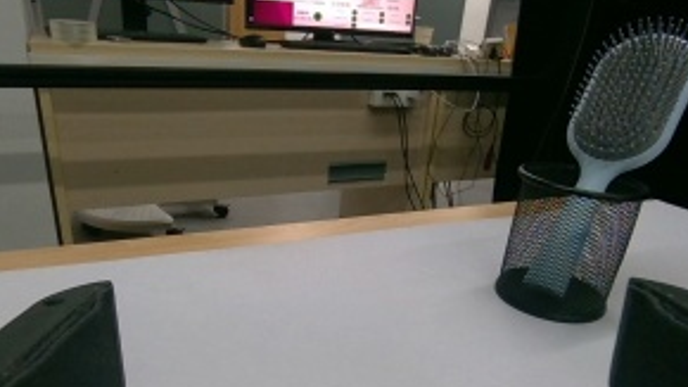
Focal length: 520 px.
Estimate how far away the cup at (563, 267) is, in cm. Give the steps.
True span ≈ 9.4 cm
Edge pixels: (553, 318), (581, 190)
Span in pixels = sqrt((581 - 553)^2 + (318 - 190)^2) = 131 px
Depth = focal length * true span / span in pixels = 520 * 9.4 / 131 = 37.3 cm
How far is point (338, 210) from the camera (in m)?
2.39
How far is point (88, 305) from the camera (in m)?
0.08
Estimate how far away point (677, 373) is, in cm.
7.7
